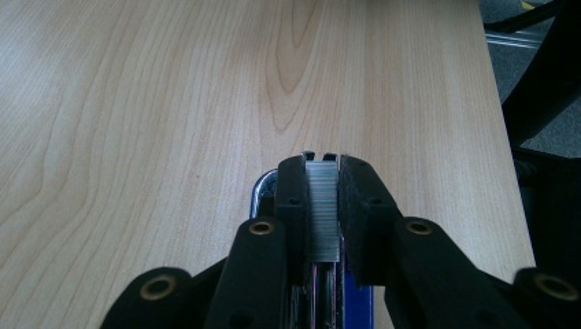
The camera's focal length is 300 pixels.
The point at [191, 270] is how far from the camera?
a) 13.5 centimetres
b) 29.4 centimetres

a

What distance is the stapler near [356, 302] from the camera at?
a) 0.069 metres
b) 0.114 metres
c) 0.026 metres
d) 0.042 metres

b

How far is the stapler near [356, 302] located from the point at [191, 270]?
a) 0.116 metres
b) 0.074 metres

b

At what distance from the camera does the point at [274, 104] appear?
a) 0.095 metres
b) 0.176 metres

b

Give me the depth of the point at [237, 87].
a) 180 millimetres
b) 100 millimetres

a

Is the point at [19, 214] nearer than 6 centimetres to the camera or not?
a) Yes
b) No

b

